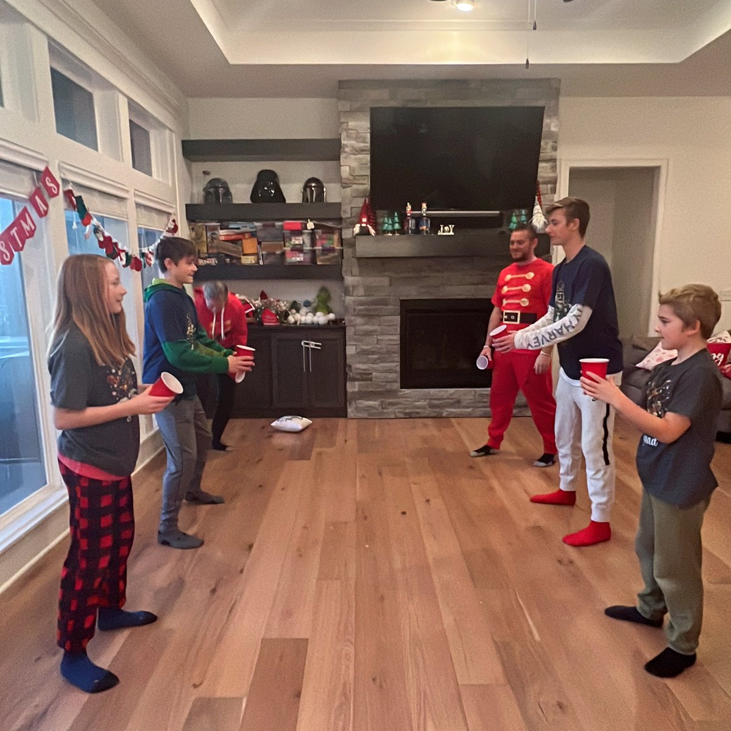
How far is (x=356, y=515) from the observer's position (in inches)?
115

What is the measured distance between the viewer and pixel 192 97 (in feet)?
15.8

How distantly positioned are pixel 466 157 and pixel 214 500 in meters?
3.23

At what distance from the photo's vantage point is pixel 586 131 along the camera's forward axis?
496 cm

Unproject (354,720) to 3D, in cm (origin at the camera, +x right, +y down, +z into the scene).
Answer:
(-3, 100, 160)

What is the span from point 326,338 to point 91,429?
125 inches

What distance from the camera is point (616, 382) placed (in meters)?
2.55

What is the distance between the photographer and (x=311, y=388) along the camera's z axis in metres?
4.82

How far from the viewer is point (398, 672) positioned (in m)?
1.79

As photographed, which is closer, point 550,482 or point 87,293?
point 87,293

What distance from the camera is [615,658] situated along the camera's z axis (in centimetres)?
183

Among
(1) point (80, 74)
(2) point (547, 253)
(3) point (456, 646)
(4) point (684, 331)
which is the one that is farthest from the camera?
(2) point (547, 253)

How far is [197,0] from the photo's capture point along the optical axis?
3225mm

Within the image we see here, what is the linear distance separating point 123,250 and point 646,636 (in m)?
3.28

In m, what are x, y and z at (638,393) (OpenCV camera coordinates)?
(2.22, 0.23, 4.59)

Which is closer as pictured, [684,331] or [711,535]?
[684,331]

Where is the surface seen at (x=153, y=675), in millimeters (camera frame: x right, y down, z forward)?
(-667, 975, 1777)

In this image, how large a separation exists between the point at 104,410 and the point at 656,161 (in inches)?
201

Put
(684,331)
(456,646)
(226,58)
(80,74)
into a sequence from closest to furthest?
(684,331)
(456,646)
(80,74)
(226,58)

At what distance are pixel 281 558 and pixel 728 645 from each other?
5.57 feet

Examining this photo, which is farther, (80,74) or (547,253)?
(547,253)

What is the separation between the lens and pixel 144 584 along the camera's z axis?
2293mm

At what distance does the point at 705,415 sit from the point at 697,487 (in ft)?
0.68
